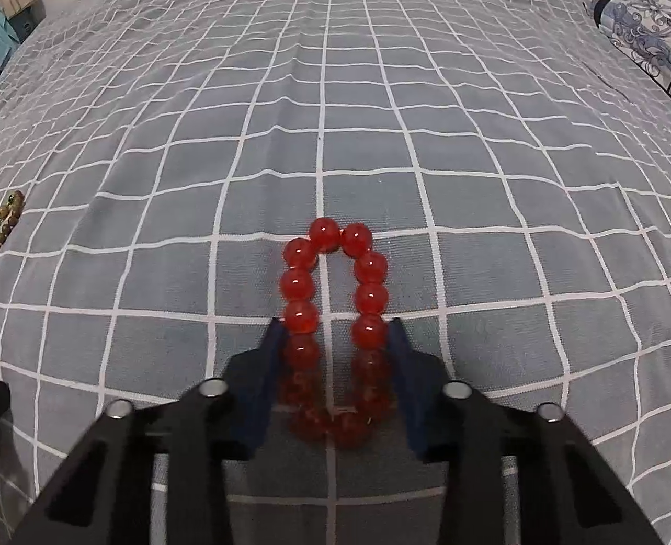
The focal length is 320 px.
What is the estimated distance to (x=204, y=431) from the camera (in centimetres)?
6.1

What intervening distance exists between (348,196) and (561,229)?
115 mm

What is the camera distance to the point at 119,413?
0.062 metres

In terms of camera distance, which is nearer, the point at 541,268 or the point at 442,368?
the point at 442,368

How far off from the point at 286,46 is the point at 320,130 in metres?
0.159

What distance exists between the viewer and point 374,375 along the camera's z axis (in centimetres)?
11.2

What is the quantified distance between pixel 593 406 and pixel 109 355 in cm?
21.5

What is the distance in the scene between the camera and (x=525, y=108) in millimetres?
195

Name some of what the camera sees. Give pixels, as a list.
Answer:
- red bead bracelet [330, 243]

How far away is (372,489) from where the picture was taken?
0.316 feet

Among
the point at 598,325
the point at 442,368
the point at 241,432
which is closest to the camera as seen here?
the point at 241,432

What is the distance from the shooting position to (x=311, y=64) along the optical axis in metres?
0.231

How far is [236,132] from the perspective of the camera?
7.01 inches

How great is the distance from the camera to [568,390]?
104mm

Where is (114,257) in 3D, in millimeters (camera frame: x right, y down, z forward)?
(-114, -6, 138)

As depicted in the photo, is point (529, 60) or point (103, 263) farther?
point (529, 60)

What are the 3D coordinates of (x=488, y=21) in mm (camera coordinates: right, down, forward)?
(214, -344, 310)

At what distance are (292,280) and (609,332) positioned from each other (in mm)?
150
